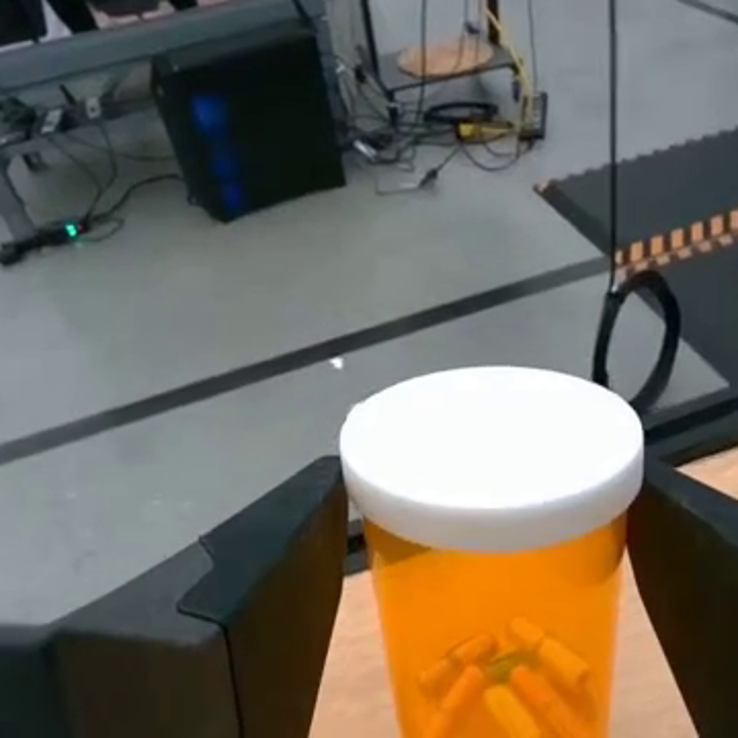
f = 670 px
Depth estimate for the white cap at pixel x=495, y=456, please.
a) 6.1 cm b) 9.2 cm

b

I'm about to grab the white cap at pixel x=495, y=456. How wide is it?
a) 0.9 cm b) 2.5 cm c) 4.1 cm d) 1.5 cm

c

